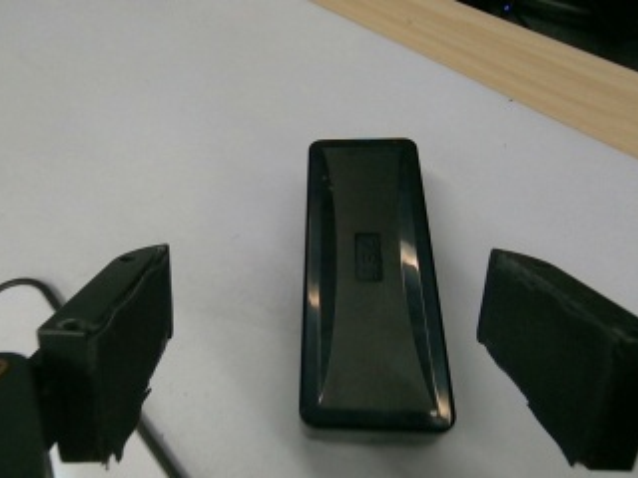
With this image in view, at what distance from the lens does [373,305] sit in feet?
0.516

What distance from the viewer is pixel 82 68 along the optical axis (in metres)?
0.285

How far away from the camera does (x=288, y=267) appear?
198mm

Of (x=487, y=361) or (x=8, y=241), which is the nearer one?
(x=487, y=361)

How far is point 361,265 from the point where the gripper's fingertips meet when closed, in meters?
0.056

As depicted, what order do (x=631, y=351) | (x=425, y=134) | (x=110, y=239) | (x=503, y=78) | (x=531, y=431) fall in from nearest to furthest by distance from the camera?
(x=631, y=351), (x=531, y=431), (x=110, y=239), (x=425, y=134), (x=503, y=78)

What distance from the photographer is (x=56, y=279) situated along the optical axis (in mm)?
196

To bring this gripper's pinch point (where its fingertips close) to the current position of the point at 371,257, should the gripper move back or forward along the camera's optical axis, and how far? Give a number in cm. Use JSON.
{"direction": "forward", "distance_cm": 5.5}

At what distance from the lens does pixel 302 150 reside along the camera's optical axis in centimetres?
23.7

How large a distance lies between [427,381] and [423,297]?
0.029m

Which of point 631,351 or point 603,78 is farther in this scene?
point 603,78

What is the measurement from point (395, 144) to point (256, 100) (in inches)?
4.15

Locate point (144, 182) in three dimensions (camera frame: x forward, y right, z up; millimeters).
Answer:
(228, -95, 31)

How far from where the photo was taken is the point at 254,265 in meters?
0.199

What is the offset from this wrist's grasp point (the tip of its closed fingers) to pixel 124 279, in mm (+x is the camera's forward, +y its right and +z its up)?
(-36, -35, -1)

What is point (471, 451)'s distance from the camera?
0.516 ft

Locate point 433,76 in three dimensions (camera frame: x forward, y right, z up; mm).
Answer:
(267, 68, 98)

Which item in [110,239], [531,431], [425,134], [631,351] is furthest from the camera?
[425,134]

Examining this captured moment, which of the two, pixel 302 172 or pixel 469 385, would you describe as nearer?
pixel 469 385

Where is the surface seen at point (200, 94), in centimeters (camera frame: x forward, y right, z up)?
(26.6, -7.5, 9.1)

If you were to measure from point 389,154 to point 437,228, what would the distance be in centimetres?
4.3

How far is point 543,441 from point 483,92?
18.5cm

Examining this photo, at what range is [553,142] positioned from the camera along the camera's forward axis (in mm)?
236

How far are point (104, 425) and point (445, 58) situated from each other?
277mm

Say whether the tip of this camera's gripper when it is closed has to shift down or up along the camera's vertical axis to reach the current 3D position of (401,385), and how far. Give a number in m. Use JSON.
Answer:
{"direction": "down", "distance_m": 0.041}

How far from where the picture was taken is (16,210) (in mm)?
220

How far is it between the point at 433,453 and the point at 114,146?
0.736 ft
